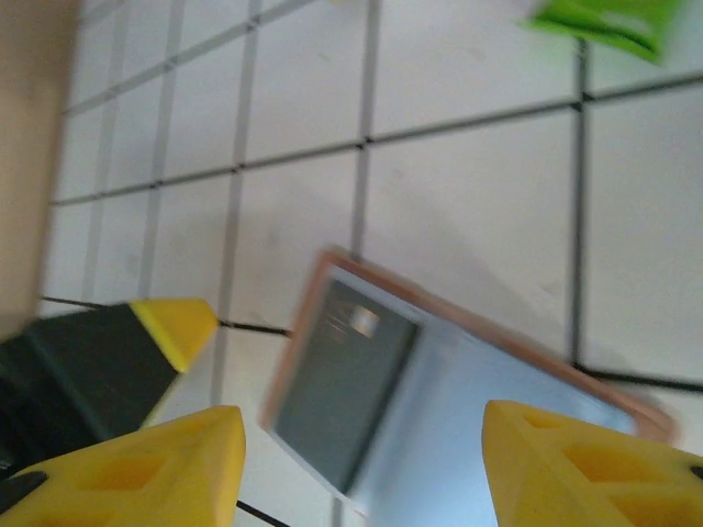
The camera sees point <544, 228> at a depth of 165 mm.
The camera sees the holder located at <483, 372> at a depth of 164 mm.
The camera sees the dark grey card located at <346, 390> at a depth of 200 mm.
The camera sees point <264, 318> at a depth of 250 mm.
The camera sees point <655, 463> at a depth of 64 mm.
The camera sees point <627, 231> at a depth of 148 mm.
